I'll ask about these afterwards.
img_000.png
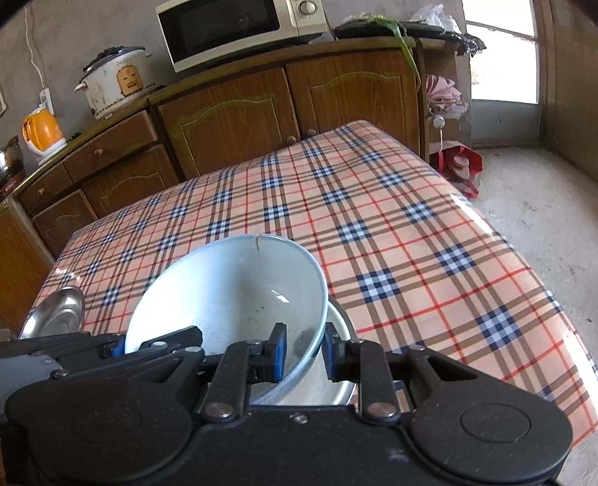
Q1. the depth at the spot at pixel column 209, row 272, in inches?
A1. 7.2 inches.

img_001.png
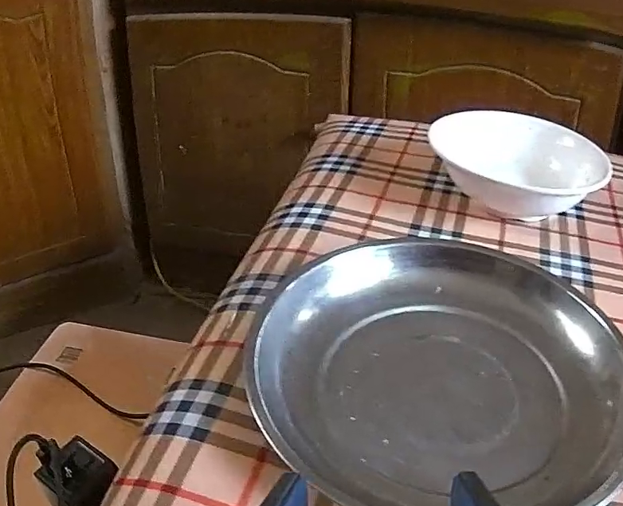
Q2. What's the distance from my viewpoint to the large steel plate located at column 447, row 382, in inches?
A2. 12.4 inches.

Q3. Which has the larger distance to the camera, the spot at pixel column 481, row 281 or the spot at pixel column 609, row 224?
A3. The spot at pixel column 609, row 224.

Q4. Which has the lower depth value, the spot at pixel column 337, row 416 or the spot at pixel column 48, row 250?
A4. The spot at pixel column 337, row 416.

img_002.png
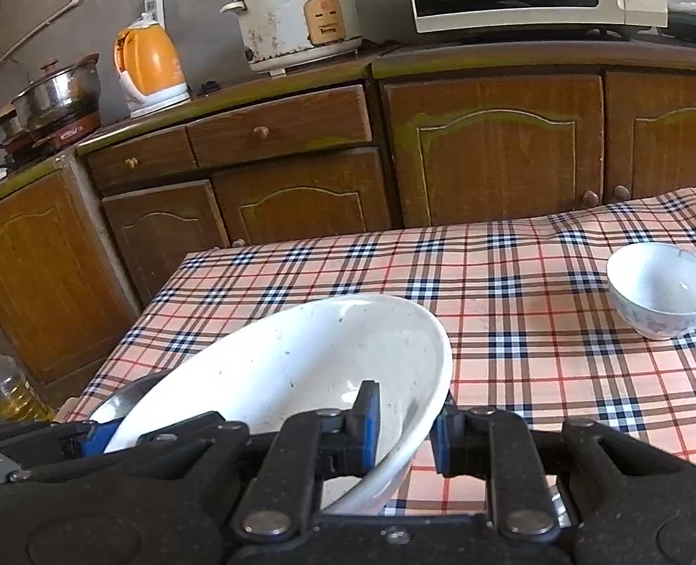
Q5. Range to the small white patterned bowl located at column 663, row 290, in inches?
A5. 15.9 inches.

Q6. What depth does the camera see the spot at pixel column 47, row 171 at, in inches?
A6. 36.4 inches.

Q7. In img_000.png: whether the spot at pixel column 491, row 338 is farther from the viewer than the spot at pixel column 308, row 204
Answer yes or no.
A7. No.

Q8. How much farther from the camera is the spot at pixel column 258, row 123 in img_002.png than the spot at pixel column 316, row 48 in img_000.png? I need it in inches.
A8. 8.7 inches.

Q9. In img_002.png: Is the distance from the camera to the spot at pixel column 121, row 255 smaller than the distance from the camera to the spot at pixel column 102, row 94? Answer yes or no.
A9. Yes.

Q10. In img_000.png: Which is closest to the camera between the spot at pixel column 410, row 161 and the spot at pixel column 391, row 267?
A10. The spot at pixel column 391, row 267.

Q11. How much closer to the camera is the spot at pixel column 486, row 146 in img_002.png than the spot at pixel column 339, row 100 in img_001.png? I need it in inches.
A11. 4.5 inches.

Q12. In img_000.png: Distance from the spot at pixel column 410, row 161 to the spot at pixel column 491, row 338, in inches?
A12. 13.9 inches.

